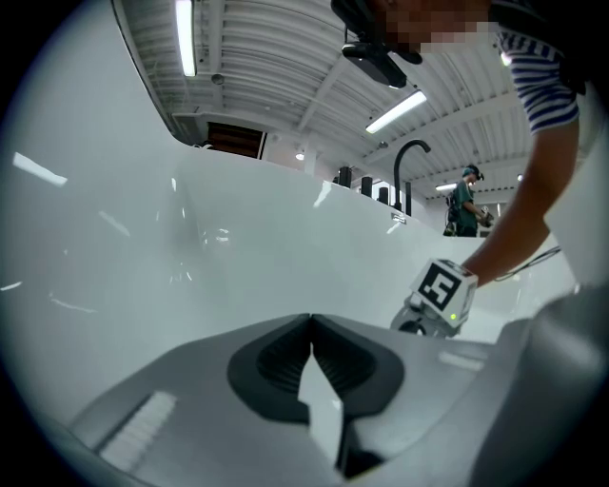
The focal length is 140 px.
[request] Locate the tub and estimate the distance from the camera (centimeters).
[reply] (238, 258), 26.8 cm
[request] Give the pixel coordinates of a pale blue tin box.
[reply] pale blue tin box not found
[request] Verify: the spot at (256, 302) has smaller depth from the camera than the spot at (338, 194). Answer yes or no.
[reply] yes
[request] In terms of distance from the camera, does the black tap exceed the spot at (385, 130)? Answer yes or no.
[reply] no
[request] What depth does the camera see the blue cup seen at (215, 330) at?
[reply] blue cup not found
